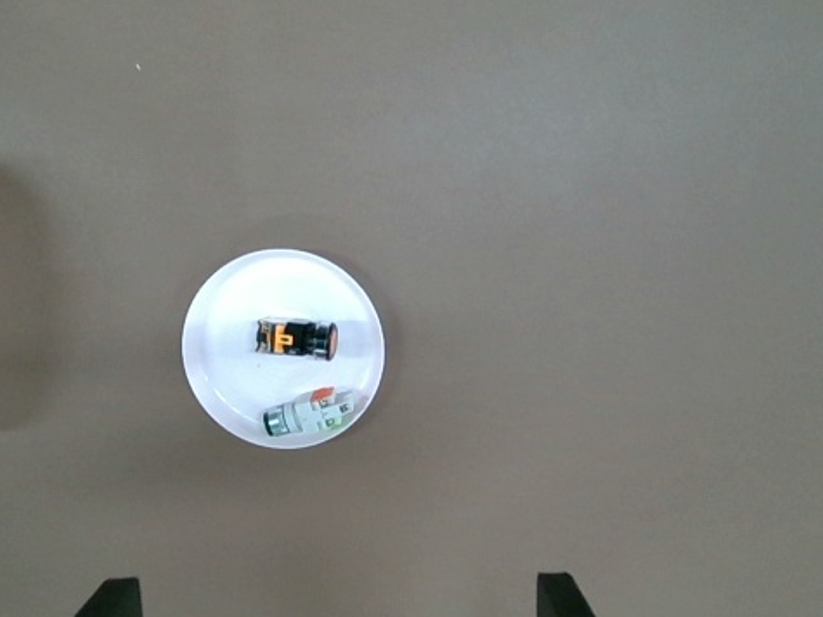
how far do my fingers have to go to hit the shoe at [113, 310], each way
I don't see a shoe.
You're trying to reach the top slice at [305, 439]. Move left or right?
No top slice in view, so I can't say.
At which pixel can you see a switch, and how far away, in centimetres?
[297, 340], 58.7 cm
